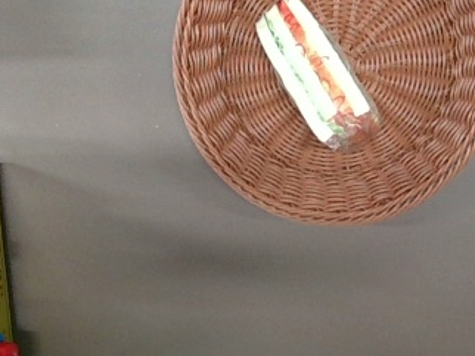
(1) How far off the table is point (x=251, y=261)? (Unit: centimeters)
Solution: 0.0 centimeters
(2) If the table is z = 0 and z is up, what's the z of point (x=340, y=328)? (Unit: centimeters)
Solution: 0.0 centimeters
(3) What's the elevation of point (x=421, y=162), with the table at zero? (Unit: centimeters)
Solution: 3.3 centimeters
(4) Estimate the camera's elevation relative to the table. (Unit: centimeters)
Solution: 58.1 centimeters
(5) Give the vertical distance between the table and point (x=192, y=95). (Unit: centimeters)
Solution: 5.1 centimeters
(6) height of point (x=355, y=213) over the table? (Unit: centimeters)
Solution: 5.4 centimeters
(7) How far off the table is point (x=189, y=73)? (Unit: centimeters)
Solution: 5.1 centimeters
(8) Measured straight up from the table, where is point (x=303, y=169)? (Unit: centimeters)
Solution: 1.7 centimeters
